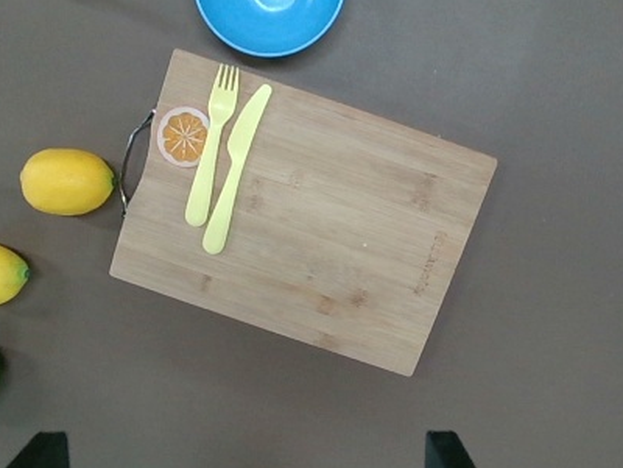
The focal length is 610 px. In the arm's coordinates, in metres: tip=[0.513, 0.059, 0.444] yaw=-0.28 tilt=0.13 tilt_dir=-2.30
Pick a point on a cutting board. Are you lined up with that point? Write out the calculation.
Cutting board: pixel (355, 212)
Spot straight below the gripper: (302, 185)
Error right in the image ≈ 0.052 m
Error up in the image ≈ -0.028 m
Image right, in the arm's axes = (cos(yaw), sin(yaw)) = (cos(-0.28), sin(-0.28)) = (0.961, -0.276)
Image up, in the arm's axes = (-sin(yaw), cos(yaw)) = (0.276, 0.961)
Move = error right × image right + error up × image up = 0.052 × (0.961, -0.276) + (-0.028) × (0.276, 0.961) = (0.042, -0.041) m
Goal = tip + move = (0.513, 0.059) + (0.042, -0.041) = (0.555, 0.018) m
Length of the move = √(0.042² + (-0.041)²) = 0.059 m
Lined up (within 0.02 m)? 0.059 ≥ 0.02, so no
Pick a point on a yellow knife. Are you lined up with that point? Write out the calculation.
Yellow knife: pixel (239, 145)
Spot straight below the gripper: (302, 185)
Error right in the image ≈ -0.061 m
Error up in the image ≈ 0.040 m
Image right, in the arm's axes = (cos(yaw), sin(yaw)) = (cos(-0.28), sin(-0.28)) = (0.961, -0.276)
Image up, in the arm's axes = (-sin(yaw), cos(yaw)) = (0.276, 0.961)
Move = error right × image right + error up × image up = -0.061 × (0.961, -0.276) + 0.040 × (0.276, 0.961) = (-0.048, 0.055) m
Goal = tip + move = (0.513, 0.059) + (-0.048, 0.055) = (0.465, 0.114) m
Length of the move = √((-0.048)² + 0.055²) = 0.073 m
Lined up (within 0.02 m)? 0.073 ≥ 0.02, so no
